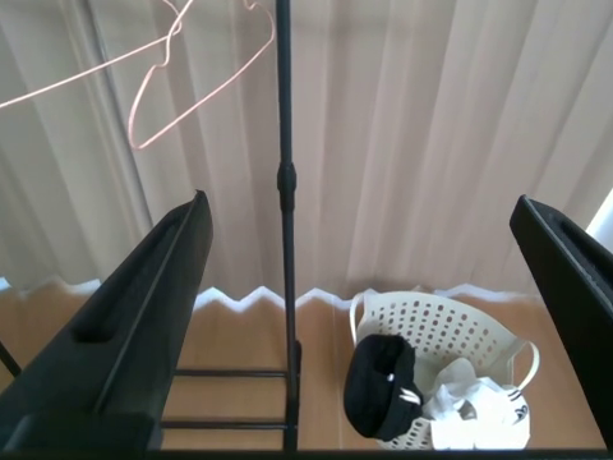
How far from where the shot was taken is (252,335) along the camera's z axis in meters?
1.45

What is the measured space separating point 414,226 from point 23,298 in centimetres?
140.4

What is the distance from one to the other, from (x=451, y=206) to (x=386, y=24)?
59.5 centimetres

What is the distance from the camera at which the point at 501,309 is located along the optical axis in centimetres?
155.0

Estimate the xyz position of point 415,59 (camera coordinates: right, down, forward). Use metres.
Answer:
(0.262, -0.407, 0.975)

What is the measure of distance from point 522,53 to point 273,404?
3.833ft

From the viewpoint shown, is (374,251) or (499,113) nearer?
(499,113)

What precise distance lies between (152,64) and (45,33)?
228mm

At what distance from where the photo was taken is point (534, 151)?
3.734 ft

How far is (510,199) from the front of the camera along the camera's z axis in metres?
1.26

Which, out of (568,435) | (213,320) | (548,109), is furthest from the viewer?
(213,320)

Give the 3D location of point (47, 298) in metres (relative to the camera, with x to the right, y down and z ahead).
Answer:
(-0.929, 0.247, 1.550)

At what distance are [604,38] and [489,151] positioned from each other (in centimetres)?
36.2

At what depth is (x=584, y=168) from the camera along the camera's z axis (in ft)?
3.84

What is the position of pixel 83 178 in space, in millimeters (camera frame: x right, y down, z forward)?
(-622, -145, 1202)

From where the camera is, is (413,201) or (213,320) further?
(213,320)

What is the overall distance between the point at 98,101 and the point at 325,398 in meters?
1.03

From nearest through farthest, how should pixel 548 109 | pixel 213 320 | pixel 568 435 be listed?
pixel 548 109
pixel 568 435
pixel 213 320

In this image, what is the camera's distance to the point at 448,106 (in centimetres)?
105.1

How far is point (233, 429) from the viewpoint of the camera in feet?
3.94

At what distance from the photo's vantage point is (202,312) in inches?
59.96

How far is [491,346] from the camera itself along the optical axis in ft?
3.68
